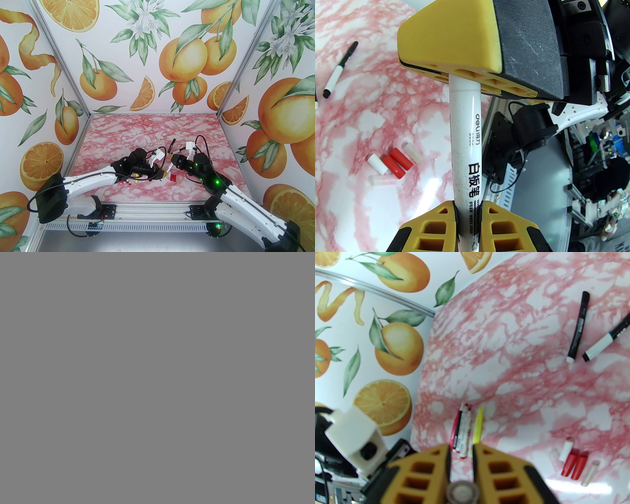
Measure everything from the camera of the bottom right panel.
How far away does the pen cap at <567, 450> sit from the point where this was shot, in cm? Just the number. 19.7
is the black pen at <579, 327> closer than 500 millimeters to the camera yes
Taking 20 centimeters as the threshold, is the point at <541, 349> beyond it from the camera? yes
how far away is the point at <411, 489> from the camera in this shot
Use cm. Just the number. 4.6
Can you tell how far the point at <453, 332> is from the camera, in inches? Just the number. 23.2
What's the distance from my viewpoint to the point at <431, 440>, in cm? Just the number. 52.0
